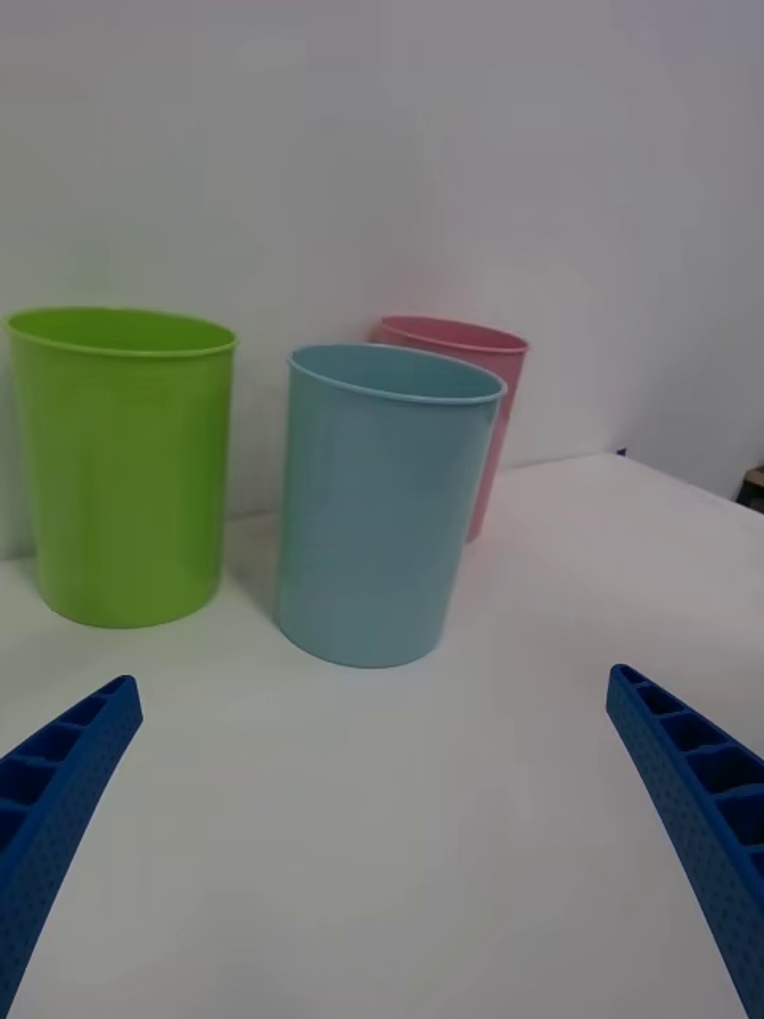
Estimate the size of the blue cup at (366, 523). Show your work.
Physical size ≈ 26.6 cm
Opposite edges: (337, 661), (403, 349)
Apparent size = sqrt((403 - 337)^2 + (661 - 349)^2) = 319 px
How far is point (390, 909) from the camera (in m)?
0.316
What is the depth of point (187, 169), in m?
0.516
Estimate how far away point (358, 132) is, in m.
0.585
